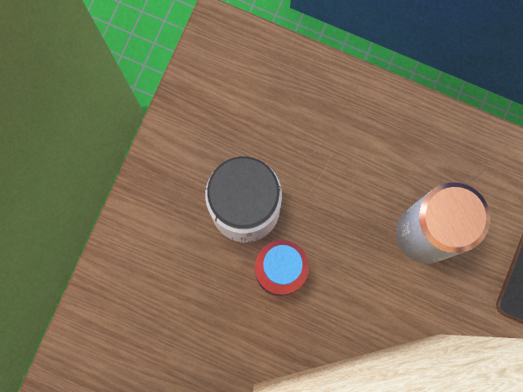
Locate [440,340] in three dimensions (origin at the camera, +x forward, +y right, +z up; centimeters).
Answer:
(76.0, 14.0, -11.3)

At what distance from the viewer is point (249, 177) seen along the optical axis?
74.5 cm

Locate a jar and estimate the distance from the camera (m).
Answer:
(243, 198), 0.743 m

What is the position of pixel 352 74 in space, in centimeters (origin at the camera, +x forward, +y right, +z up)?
(87.1, 8.2, 10.9)

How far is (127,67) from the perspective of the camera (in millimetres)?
1754

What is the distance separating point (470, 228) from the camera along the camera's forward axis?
0.72 metres

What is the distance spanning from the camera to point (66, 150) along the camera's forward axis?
4.420ft

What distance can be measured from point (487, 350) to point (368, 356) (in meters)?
0.24

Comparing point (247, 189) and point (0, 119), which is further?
point (0, 119)

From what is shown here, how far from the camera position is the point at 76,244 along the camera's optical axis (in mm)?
1656

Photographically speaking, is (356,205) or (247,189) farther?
(356,205)

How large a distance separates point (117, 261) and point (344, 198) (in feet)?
0.68

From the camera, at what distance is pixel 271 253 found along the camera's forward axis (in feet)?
2.45

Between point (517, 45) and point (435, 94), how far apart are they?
2.227 feet

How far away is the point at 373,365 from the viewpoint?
0.68 m

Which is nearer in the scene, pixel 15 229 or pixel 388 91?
pixel 388 91

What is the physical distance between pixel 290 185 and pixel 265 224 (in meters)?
0.10

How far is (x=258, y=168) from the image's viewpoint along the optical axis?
0.75 m

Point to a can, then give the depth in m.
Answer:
[444, 224], 0.718 m
